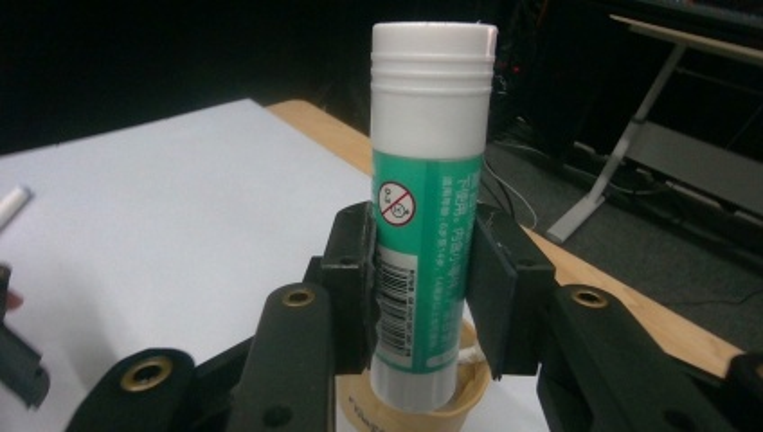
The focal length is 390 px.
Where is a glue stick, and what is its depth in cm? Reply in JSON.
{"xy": [432, 58], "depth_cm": 7.4}
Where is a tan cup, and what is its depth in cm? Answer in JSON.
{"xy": [364, 413], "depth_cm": 22.2}
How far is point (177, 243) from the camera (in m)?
0.35
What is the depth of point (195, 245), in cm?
35.4
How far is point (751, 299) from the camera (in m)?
1.31
